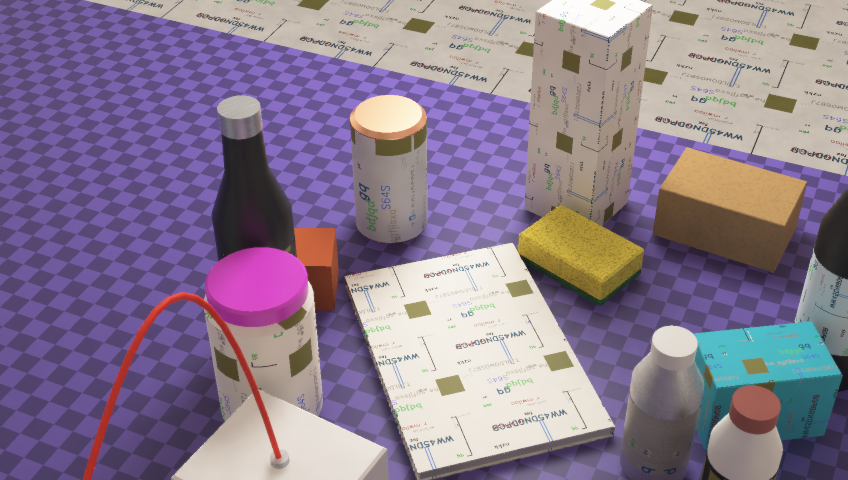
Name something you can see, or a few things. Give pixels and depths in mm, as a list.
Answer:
- box [773, 367]: 862 mm
- book [473, 362]: 945 mm

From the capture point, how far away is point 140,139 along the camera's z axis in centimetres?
120.8

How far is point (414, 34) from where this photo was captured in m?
2.778

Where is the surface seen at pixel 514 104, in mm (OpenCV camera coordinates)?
(95, -143, 1253)

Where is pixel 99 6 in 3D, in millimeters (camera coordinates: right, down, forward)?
(-388, -279, 1424)

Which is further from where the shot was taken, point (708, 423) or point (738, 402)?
point (708, 423)

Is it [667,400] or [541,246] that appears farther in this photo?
[541,246]

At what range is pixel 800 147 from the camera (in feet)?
7.926

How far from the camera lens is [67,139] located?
1209mm

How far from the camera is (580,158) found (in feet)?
3.398

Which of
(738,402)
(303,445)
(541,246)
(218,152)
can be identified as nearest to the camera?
(738,402)

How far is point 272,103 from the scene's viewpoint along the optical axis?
1.258 meters

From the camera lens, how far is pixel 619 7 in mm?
986

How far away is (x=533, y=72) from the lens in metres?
1.019

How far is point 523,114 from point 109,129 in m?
0.427

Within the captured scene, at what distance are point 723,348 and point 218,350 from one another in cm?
36.8

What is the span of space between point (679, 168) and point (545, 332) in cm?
21.7

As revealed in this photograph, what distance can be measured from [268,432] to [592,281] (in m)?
0.347
